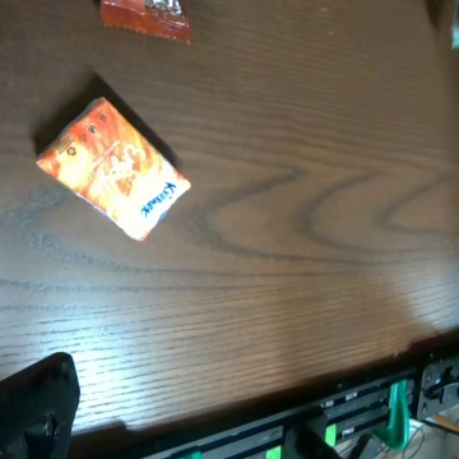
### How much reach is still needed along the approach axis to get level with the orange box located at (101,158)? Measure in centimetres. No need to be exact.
Roughly 16 cm

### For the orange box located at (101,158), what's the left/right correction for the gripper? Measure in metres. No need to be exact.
Left: 0.10 m

